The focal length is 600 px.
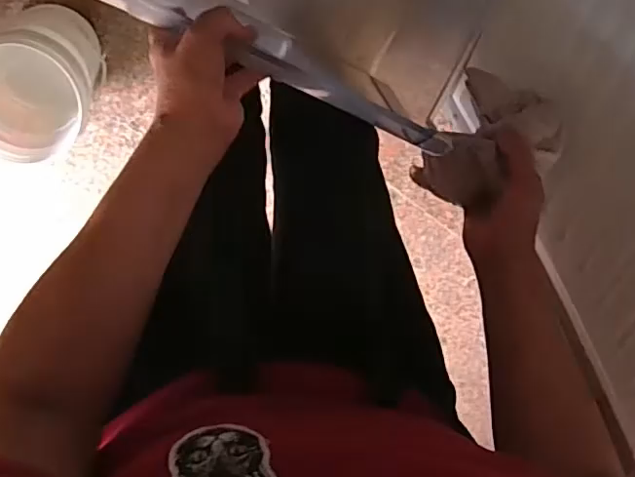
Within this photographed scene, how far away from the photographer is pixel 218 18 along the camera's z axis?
0.388m

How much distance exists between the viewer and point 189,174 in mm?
369

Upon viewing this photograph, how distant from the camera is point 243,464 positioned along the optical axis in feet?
0.643

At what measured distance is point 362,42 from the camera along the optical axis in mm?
651

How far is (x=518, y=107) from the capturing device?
1.750ft

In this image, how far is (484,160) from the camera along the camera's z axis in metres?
0.503

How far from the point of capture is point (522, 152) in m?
0.497

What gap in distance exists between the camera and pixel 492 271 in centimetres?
49.3

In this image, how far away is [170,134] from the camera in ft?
1.182
